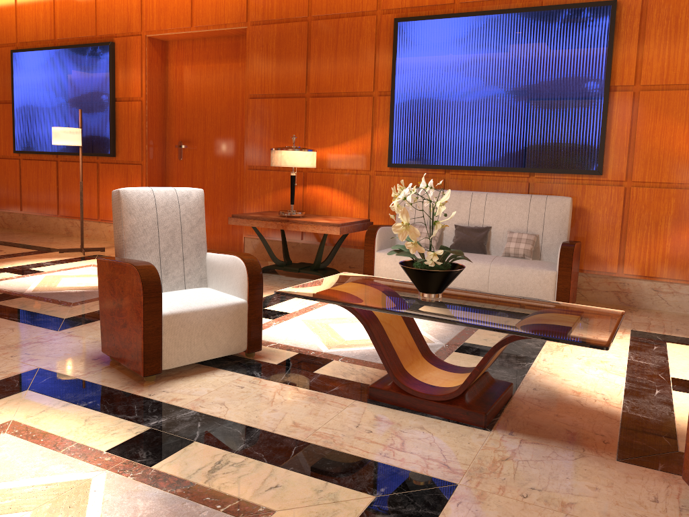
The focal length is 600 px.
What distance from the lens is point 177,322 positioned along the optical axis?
3.08 meters

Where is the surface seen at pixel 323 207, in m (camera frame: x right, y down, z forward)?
(-0.23, -0.30, 6.45)

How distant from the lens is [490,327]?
2.46 meters

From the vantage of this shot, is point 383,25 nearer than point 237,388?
No

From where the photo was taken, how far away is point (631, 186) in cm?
510

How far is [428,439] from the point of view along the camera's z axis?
2508 mm

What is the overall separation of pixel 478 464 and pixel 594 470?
45cm

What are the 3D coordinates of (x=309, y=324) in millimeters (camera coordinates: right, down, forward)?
(-247, 638, 4254)

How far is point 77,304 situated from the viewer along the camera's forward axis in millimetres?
4566

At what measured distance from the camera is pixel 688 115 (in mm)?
4847

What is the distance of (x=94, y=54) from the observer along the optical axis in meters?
7.72

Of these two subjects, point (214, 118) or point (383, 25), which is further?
point (214, 118)

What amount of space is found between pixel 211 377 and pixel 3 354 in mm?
1263

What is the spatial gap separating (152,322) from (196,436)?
2.43 ft

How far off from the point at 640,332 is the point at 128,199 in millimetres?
3644

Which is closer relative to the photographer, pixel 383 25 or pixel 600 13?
pixel 600 13

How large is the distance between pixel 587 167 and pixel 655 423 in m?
2.90

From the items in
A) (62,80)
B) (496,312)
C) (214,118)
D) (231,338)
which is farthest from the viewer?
(62,80)

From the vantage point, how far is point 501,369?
3426mm

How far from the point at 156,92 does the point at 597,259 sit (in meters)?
5.60

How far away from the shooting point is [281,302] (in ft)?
16.0

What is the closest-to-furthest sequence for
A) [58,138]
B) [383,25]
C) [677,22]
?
[677,22] → [383,25] → [58,138]

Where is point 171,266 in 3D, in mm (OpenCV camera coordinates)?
(-1003, 187, 3464)
